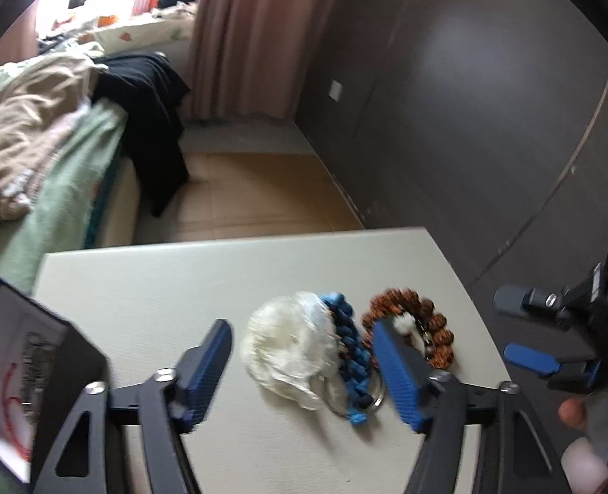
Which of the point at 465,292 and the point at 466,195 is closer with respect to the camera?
the point at 465,292

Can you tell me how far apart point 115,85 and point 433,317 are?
2.427 ft

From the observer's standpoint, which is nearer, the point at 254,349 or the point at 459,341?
the point at 254,349

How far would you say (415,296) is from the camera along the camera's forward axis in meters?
0.216

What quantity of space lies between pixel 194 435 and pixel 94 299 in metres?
0.129

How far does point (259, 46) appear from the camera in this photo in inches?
41.27

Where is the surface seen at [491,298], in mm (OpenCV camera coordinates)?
(462, 123, 511)

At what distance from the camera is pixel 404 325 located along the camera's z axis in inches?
7.52

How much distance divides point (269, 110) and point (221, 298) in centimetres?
147.0

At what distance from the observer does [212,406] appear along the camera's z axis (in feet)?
0.446

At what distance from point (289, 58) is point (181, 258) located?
1.384m

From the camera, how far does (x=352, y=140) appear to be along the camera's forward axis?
1.010m

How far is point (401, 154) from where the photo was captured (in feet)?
2.538

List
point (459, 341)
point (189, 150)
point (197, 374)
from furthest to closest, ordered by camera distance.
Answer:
point (189, 150)
point (459, 341)
point (197, 374)

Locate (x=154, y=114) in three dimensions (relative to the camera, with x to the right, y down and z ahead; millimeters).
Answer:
(-415, -375, 568)

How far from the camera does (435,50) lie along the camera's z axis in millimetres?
542

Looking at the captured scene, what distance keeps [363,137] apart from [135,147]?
0.803 metres

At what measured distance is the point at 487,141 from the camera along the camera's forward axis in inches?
18.87

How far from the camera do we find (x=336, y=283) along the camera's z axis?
22.6cm

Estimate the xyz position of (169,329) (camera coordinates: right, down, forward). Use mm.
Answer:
(-96, 58, 161)

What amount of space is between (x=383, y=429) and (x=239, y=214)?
0.826 m

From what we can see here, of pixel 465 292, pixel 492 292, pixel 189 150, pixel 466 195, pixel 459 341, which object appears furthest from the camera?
pixel 189 150

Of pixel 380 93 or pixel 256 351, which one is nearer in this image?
pixel 256 351
